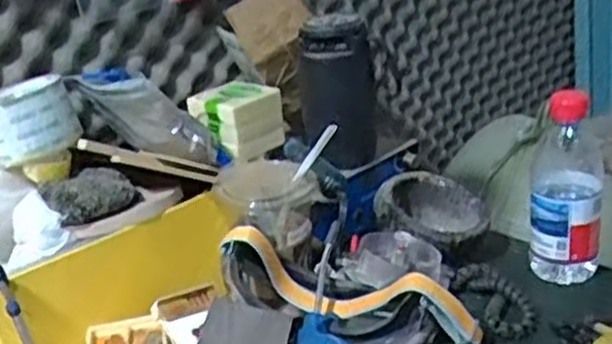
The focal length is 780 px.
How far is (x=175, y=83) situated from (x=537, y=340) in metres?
0.491

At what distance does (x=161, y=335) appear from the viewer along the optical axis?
0.648 meters

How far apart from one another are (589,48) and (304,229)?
982 millimetres

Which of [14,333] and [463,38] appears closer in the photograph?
[14,333]

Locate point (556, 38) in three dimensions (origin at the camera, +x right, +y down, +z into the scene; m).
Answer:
(0.466, -0.247, 1.462)

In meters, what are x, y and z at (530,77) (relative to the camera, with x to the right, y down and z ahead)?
(0.411, -0.171, 1.434)

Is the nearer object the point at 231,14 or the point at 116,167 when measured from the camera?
the point at 116,167

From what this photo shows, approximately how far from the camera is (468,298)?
724 mm

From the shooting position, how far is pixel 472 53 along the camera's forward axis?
4.324 feet

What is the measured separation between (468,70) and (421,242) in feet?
2.133

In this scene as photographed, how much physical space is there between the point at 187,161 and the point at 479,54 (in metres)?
0.739

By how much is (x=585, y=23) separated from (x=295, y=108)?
2.717ft

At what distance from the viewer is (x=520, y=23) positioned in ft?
4.553

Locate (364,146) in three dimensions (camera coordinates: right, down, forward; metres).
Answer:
(0.064, -0.028, 0.852)

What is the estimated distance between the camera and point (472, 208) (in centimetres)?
81.6

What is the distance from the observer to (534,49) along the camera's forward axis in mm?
1415

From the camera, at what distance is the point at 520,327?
0.661 metres

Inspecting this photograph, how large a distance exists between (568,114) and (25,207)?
1.586 ft

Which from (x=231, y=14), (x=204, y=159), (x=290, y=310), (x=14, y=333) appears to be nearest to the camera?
(x=14, y=333)

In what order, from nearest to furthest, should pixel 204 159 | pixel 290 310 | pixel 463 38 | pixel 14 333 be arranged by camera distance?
1. pixel 14 333
2. pixel 290 310
3. pixel 204 159
4. pixel 463 38

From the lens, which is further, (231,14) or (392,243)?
(231,14)

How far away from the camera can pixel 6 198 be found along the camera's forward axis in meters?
0.681

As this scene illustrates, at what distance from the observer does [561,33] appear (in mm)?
1473
